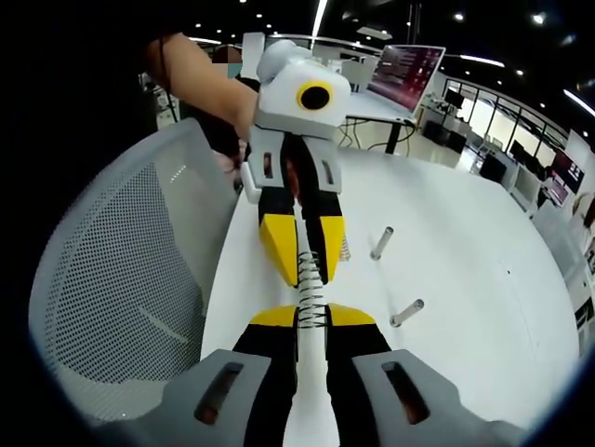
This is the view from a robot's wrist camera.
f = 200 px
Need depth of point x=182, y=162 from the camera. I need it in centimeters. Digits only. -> 23.1
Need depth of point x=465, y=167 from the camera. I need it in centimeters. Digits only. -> 310.0
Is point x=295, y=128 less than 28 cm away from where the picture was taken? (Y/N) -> Y
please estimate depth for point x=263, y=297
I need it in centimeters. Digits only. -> 22.0
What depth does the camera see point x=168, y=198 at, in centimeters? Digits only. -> 20.5
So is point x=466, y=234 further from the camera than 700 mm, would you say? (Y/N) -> N
